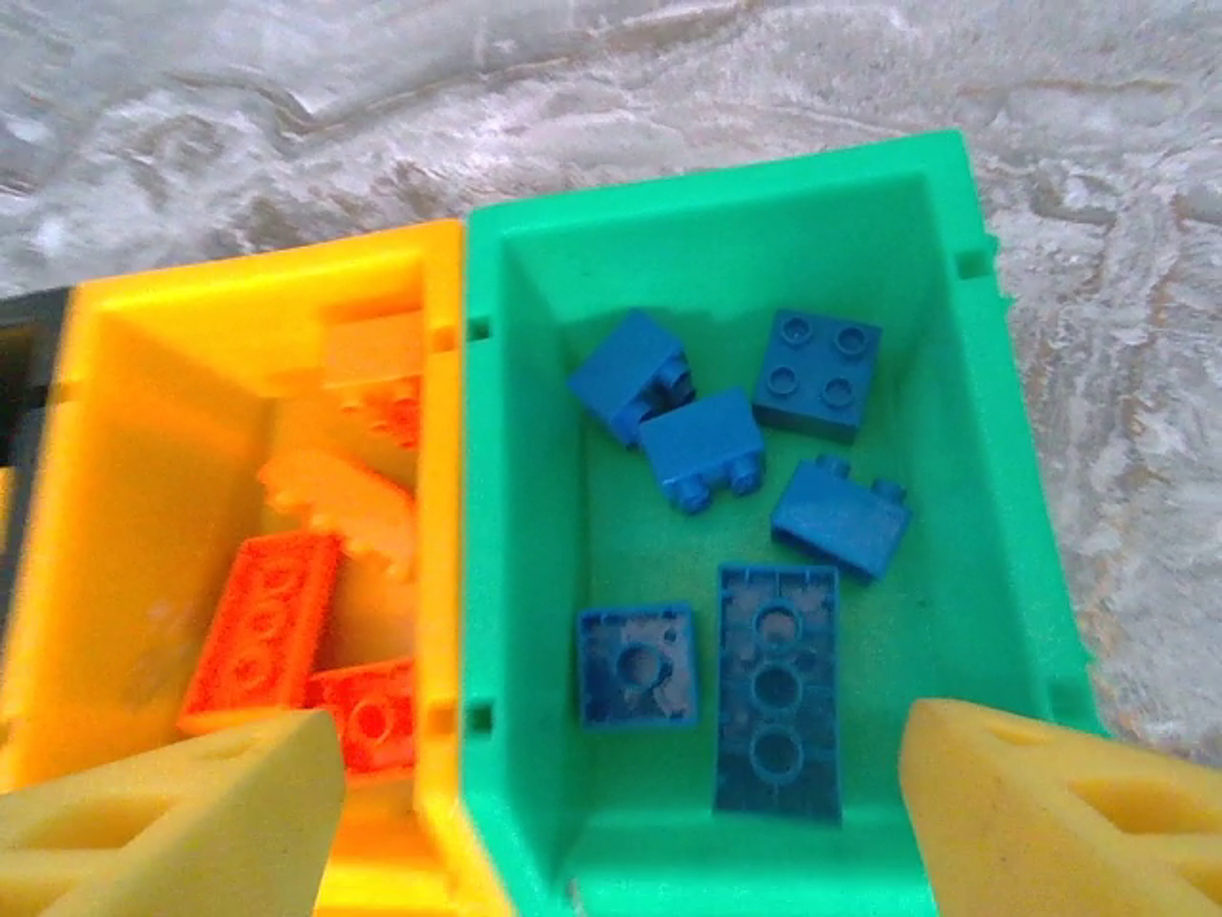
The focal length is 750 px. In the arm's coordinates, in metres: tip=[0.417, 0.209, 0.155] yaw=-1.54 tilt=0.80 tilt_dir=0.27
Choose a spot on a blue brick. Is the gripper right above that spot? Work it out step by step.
Blue brick: pixel (778, 730)
Going straight down, the gripper lands at: (722, 725)
Error right in the image ≈ 0.014 m
Error up in the image ≈ -0.001 m
Image right, in the arm's axes = (cos(yaw), sin(yaw)) = (cos(-1.54), sin(-1.54)) = (0.031, -1.000)
Image up, in the arm's axes = (-sin(yaw), cos(yaw)) = (1.000, 0.031)
Move = error right · image right + error up · image up = 0.014 · (0.031, -1.000) + (-0.001) · (1.000, 0.031) = (-0.001, -0.014) m
Target = tip + move = (0.417, 0.209) + (-0.001, -0.014) = (0.416, 0.195) m
Distance to move = √((-0.001)² + (-0.014)²) = 0.014 m
Lined up (within 0.02 m)? 0.014 < 0.02, so yes
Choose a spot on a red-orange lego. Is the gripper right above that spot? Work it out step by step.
Red-orange lego: pixel (256, 660)
Going straight down, the gripper lands at: (722, 725)
Error right in the image ≈ -0.135 m
Error up in the image ≈ 0.020 m
Image right, in the arm's axes = (cos(yaw), sin(yaw)) = (cos(-1.54), sin(-1.54)) = (0.031, -1.000)
Image up, in the arm's axes = (-sin(yaw), cos(yaw)) = (1.000, 0.031)
Move = error right · image right + error up · image up = -0.135 · (0.031, -1.000) + 0.020 · (1.000, 0.031) = (0.016, 0.136) m
Target = tip + move = (0.417, 0.209) + (0.016, 0.136) = (0.433, 0.345) m
Distance to move = √(0.016² + 0.136²) = 0.137 m
Lined up (within 0.02 m)? 0.137 ≥ 0.02, so no
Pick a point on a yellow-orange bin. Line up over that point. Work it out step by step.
Yellow-orange bin: pixel (205, 371)
Going straight down, the gripper lands at: (722, 725)
Error right in the image ≈ -0.159 m
Error up in the image ≈ 0.112 m
Image right, in the arm's axes = (cos(yaw), sin(yaw)) = (cos(-1.54), sin(-1.54)) = (0.031, -1.000)
Image up, in the arm's axes = (-sin(yaw), cos(yaw)) = (1.000, 0.031)
Move = error right · image right + error up · image up = -0.159 · (0.031, -1.000) + 0.112 · (1.000, 0.031) = (0.107, 0.162) m
Target = tip + move = (0.417, 0.209) + (0.107, 0.162) = (0.524, 0.371) m
Distance to move = √(0.107² + 0.162²) = 0.194 m
Lined up before the move (within 0.02 m)? 0.194 ≥ 0.02, so no
